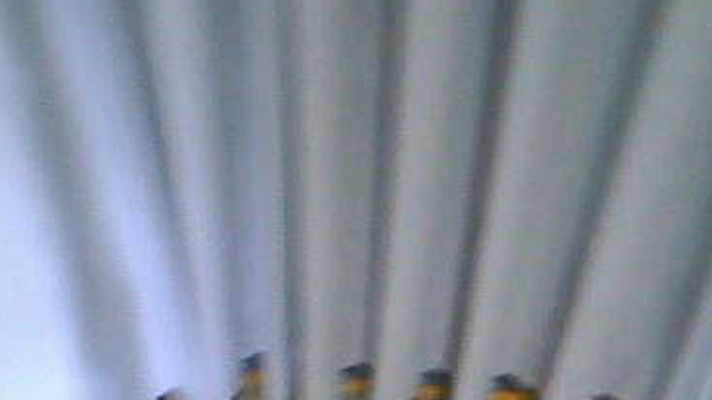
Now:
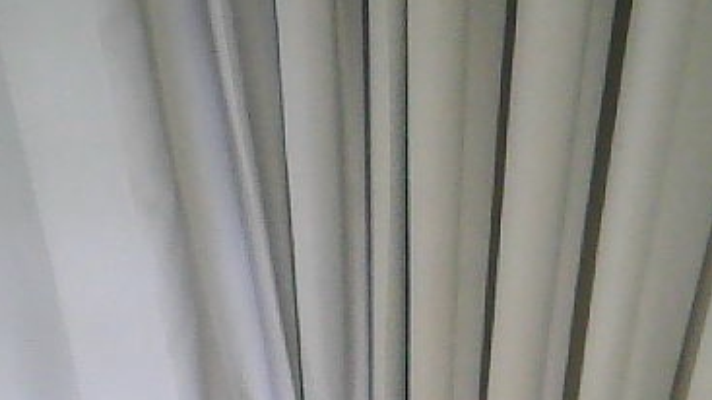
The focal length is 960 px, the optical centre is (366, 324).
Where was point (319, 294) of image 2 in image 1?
[208, 185]
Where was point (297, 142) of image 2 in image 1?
[181, 20]
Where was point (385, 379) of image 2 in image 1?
[278, 274]
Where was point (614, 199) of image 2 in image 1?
[520, 96]
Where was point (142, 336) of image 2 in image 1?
[12, 230]
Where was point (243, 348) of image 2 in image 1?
[126, 239]
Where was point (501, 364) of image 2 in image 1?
[399, 261]
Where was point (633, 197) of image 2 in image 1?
[540, 95]
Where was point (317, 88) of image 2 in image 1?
out of view
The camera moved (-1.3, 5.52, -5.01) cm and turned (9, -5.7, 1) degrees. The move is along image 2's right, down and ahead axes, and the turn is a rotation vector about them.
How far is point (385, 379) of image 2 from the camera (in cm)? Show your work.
Match in image 1: (278, 274)
Lens distortion: small
Corrected for the turn = (278, 274) rotated by (-9, 5.7, -1) degrees = (374, 426)
Disparity in y = 426 - 379 = 47 px
Pixels from centre = 426 - 324 = 102 px
Depth = (focal length * move down - pixels from centre * move ahead) / disparity = (960 * 5.52 - 102 * (-5.01)) / 47 = (5299.2 - (-511.02)) / 47 = 5810.22 / 47 = 123.6 cm
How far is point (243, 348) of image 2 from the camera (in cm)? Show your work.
Match in image 1: (126, 239)
Lens distortion: small
Corrected for the turn = (126, 239) rotated by (-9, 5.7, -1) degrees = (226, 394)
Disparity in y = 394 - 348 = 46 px
Pixels from centre = 394 - 324 = 70 px
Depth = (focal length * move down - pixels from centre * move ahead) / disparity = (960 * 5.52 - 70 * (-5.01)) / 46 = (5299.2 - (-350.7)) / 46 = 5649.9 / 46 = 122.8 cm
